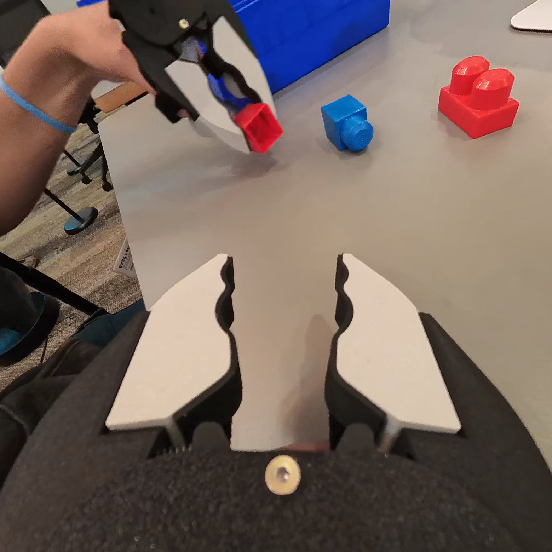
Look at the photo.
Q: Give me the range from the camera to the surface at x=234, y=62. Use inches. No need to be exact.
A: The surface at x=234, y=62 sits about 10in away.
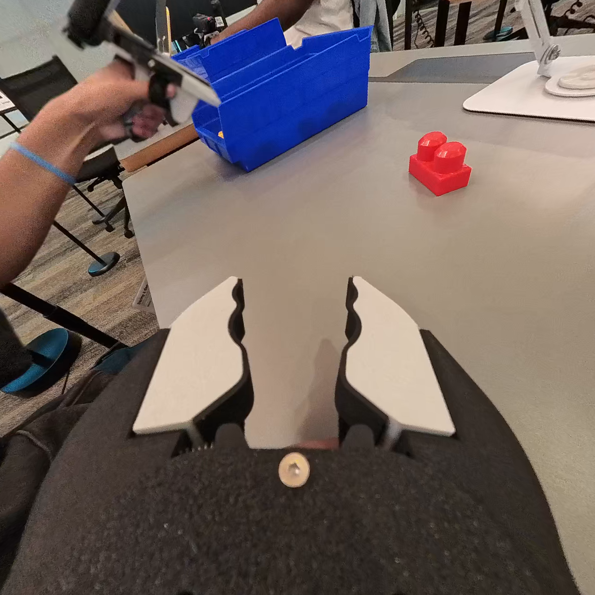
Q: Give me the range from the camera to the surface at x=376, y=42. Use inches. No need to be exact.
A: The surface at x=376, y=42 sits about 43in away.
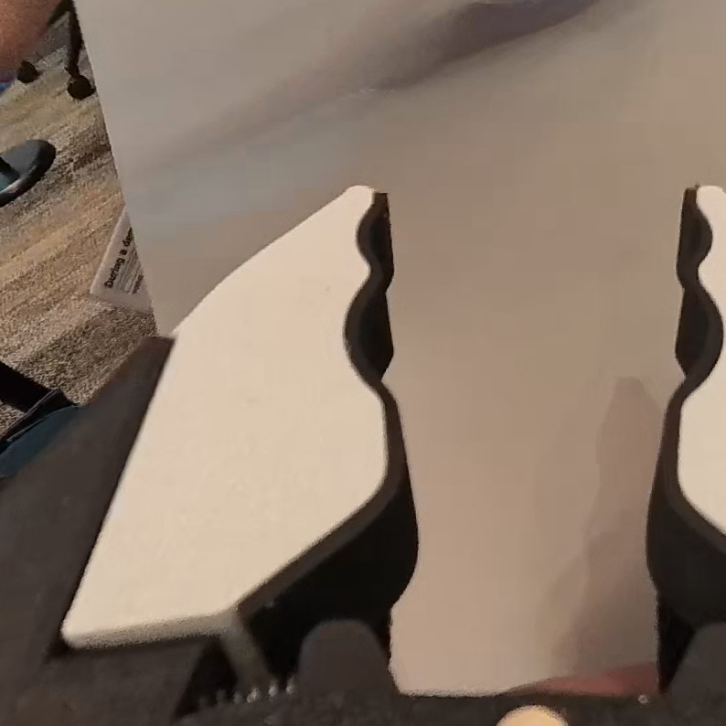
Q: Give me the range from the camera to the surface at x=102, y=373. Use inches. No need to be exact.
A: The surface at x=102, y=373 sits about 61in away.
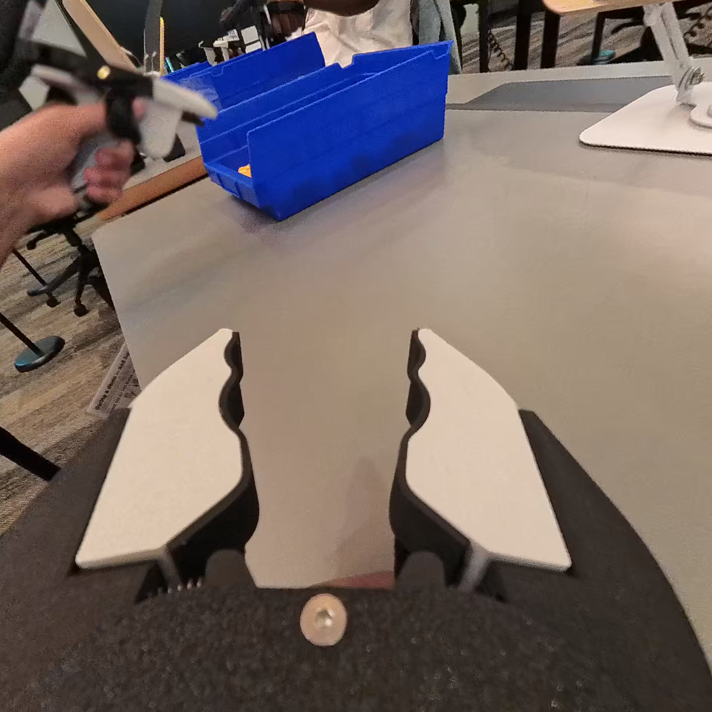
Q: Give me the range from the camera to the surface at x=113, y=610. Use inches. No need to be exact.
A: The surface at x=113, y=610 sits about 2in away.
